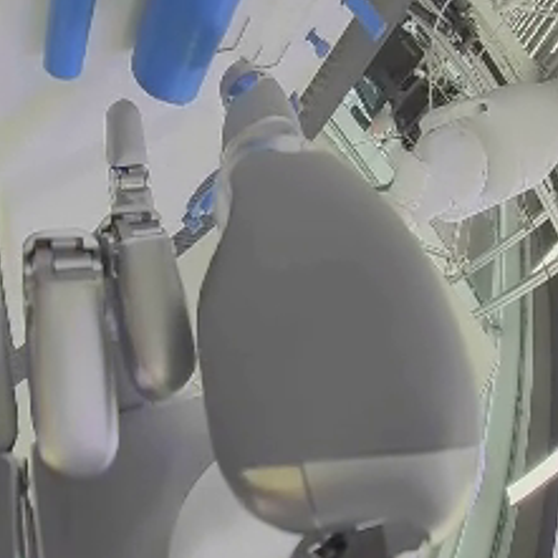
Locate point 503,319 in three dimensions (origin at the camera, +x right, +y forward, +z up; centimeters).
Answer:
(191.1, 265.0, -34.3)

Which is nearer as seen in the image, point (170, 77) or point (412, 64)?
point (170, 77)

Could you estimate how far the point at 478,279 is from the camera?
8.559 ft

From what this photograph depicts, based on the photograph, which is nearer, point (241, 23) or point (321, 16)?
point (241, 23)

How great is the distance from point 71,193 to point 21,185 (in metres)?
0.040

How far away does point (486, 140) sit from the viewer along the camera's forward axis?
369 millimetres

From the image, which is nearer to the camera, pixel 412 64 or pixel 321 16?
pixel 321 16

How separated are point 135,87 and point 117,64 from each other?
2.1 cm

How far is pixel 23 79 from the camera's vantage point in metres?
0.091

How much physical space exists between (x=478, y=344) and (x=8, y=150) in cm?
166.9

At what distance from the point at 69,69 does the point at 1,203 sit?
87 millimetres

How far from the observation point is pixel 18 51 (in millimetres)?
81

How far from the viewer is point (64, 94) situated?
11.3 cm

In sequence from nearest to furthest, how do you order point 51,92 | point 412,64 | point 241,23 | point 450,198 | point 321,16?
point 51,92, point 241,23, point 321,16, point 450,198, point 412,64

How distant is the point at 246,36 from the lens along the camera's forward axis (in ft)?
0.562

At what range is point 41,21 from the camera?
80 mm

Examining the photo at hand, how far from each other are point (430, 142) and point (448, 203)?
60mm

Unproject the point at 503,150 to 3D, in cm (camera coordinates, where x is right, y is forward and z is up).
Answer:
(28.0, 36.4, 10.9)

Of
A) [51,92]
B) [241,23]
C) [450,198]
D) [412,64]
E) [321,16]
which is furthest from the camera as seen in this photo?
[412,64]

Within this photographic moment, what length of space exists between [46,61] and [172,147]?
155 millimetres

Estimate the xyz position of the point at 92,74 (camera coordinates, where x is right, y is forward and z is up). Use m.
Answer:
(-0.078, 0.116, 0.068)

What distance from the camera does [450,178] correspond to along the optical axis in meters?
0.369

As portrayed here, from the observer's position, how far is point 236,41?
16.5cm
